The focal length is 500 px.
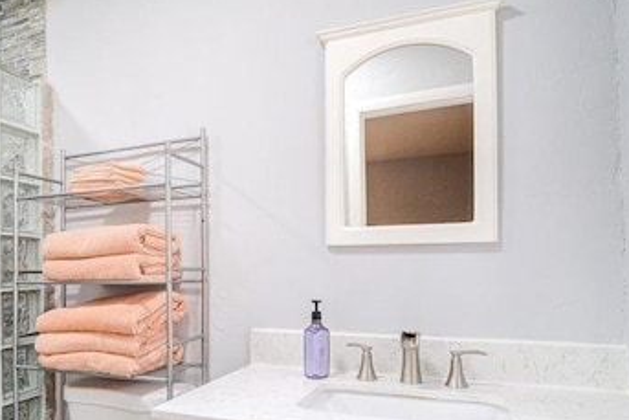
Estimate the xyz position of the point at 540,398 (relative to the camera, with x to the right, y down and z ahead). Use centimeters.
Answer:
(50, 44, 124)

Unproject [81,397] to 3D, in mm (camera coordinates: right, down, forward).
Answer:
(-704, 567, 1359)

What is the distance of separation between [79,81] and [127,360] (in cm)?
110

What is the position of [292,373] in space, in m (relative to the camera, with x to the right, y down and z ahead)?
(-0.07, 0.47, 1.41)

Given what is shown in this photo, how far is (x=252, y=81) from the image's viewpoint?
1613 mm

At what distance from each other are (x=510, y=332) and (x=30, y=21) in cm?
201

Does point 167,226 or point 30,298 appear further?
point 30,298

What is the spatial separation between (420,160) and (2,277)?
4.52ft

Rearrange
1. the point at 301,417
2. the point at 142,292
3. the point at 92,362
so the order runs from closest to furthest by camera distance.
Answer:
the point at 301,417, the point at 92,362, the point at 142,292

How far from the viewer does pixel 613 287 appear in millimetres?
1349

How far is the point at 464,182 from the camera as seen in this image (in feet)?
4.68

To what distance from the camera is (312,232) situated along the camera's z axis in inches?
59.6

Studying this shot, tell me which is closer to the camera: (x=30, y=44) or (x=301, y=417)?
(x=301, y=417)

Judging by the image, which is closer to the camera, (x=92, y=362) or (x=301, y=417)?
(x=301, y=417)

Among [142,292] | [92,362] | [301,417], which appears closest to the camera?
[301,417]

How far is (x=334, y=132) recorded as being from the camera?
4.95 feet

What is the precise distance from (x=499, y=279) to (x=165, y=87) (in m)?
1.18

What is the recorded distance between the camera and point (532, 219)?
1.40 meters

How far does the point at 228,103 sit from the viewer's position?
1.62 meters

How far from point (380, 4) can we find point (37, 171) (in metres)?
1.30

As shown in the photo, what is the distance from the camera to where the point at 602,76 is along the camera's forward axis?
1.40 meters

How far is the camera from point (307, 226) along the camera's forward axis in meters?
1.52

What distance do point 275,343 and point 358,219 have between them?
1.45 ft
